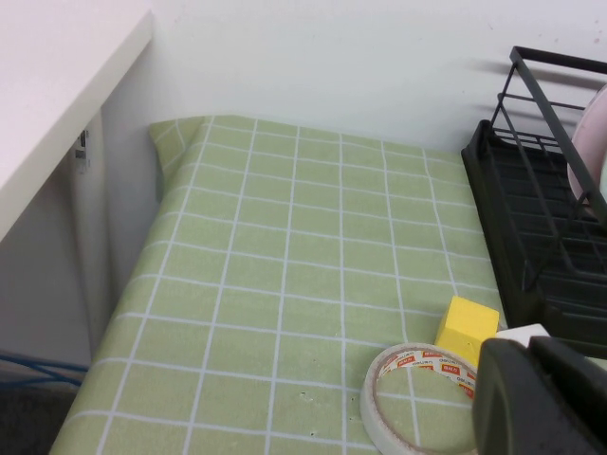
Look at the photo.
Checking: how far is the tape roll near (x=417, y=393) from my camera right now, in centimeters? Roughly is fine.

Somewhere near 41 cm.

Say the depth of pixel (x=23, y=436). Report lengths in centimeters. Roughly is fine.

Looks like 104 cm.

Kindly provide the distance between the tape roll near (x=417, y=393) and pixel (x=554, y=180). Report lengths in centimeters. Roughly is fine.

approx 36 cm

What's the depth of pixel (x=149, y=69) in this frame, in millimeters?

The camera is 690 mm from pixel (x=149, y=69).

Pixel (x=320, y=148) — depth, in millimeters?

It's 649 mm away.

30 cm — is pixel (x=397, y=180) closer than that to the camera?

No

